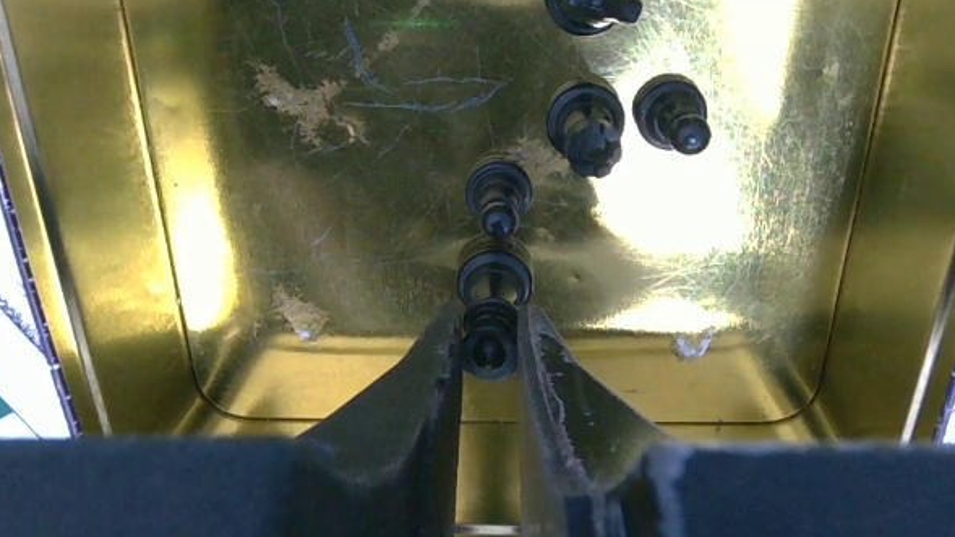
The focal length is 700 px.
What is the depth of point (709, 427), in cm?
19.3
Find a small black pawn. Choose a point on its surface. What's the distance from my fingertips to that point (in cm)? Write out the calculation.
Where the fingertips would meet: pixel (492, 321), depth ≈ 14.9 cm
Small black pawn: pixel (668, 109), depth ≈ 14.9 cm
Forward = object depth − fingertip depth = 14.9 − 14.9 = 0.0 cm
Right of the fingertips ≈ 3.7 cm
Down from the fingertips ≈ -4.5 cm
Distance = √(forward² + right² + down²) = √(0.0² + 3.7² + (-4.5)²) = 5.8 cm
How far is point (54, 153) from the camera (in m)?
0.126
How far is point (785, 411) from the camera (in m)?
0.190
